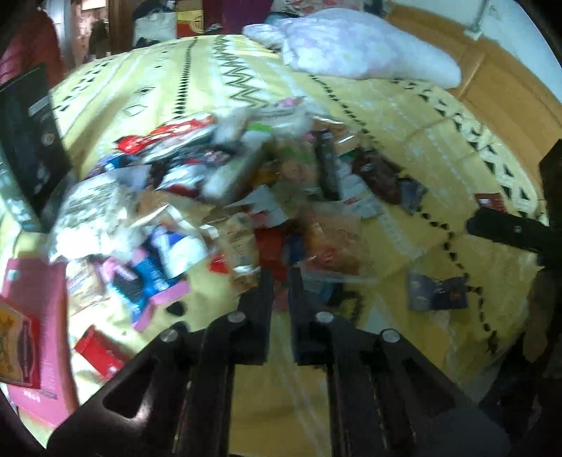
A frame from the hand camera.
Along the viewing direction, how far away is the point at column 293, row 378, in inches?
about 5.3 in
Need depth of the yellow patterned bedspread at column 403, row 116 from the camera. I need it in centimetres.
about 41.9 cm
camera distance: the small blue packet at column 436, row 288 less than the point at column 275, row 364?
no
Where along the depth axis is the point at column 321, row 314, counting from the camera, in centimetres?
about 7.8 cm
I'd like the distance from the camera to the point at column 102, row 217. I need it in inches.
about 5.0 in
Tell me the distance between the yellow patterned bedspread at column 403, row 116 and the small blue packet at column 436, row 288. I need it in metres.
about 0.432 m
